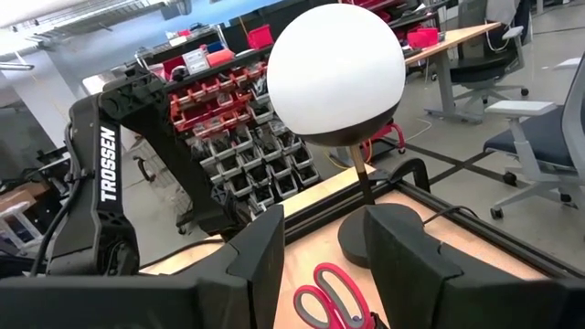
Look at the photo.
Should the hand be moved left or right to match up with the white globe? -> Right
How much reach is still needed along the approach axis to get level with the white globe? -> ~285 millimeters
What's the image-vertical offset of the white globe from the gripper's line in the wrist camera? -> Up 35 millimeters
